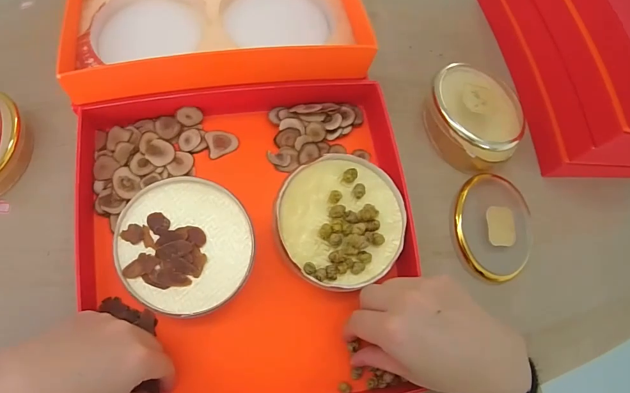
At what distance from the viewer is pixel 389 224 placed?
0.349m

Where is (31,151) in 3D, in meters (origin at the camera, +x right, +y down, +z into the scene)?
(-0.288, -0.051, 0.331)

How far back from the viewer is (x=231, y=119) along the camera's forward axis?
0.379 meters

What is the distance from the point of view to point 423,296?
0.901 feet

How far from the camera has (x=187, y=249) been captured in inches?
11.89

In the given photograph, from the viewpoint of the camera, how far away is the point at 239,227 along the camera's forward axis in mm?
318

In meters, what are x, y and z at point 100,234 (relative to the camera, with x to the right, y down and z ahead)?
(-0.197, 0.035, 0.325)

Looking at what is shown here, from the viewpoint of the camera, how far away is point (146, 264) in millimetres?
295

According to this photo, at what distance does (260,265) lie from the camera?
1.173 ft

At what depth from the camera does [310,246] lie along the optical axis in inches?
13.02

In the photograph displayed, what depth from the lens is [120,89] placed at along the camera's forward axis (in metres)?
0.322

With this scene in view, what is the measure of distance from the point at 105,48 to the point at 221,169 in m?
0.177

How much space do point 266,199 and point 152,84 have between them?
151 millimetres

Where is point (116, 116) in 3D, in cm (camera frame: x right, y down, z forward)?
(-18.6, -7.9, 33.7)
